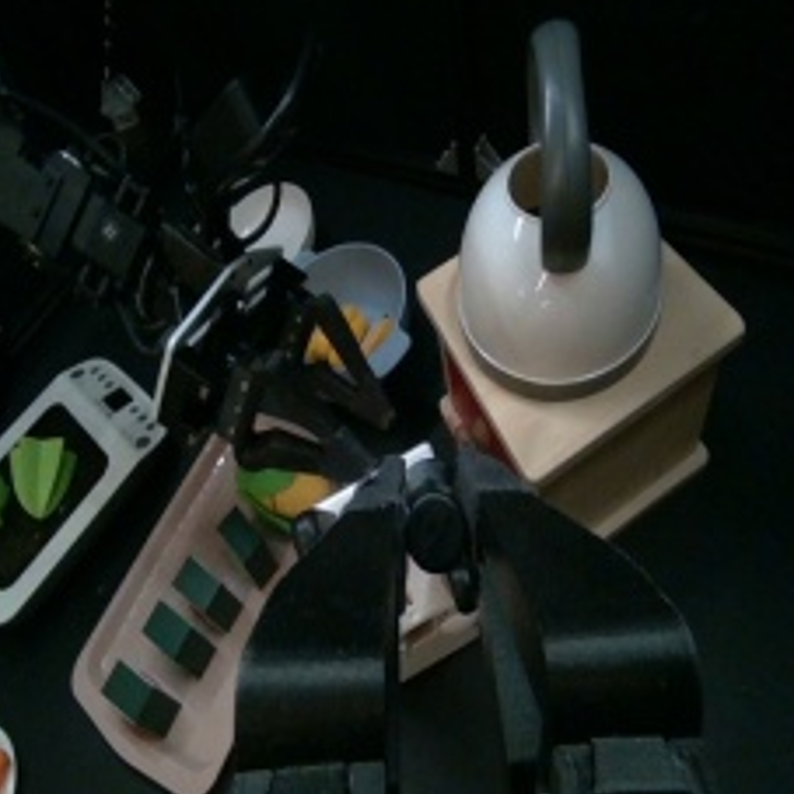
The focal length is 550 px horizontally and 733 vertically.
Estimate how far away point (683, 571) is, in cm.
36.7
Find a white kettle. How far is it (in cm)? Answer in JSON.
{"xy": [561, 260], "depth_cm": 27.0}
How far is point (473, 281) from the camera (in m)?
0.32
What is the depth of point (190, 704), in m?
0.40
